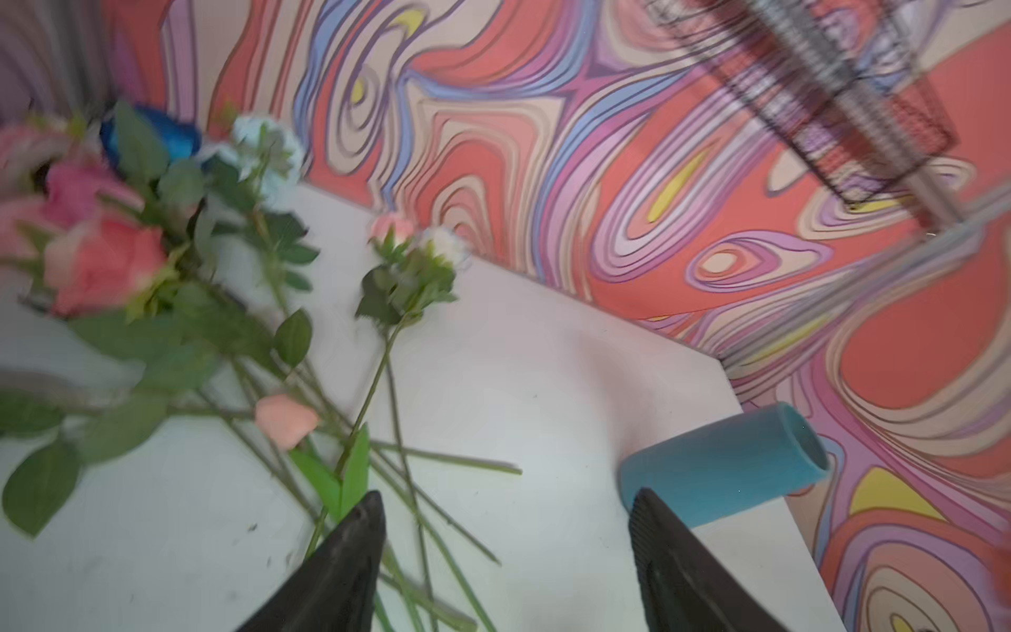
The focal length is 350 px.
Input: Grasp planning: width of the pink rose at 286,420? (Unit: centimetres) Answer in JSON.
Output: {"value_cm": 4.4}
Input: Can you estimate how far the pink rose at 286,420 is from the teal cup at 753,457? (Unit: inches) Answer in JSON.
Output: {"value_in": 17.2}
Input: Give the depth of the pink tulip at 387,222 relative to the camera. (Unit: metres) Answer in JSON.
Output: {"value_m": 0.472}
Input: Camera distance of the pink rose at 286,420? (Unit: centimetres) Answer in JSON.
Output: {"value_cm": 28.5}
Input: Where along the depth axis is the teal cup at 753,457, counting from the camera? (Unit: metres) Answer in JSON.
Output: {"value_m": 0.357}
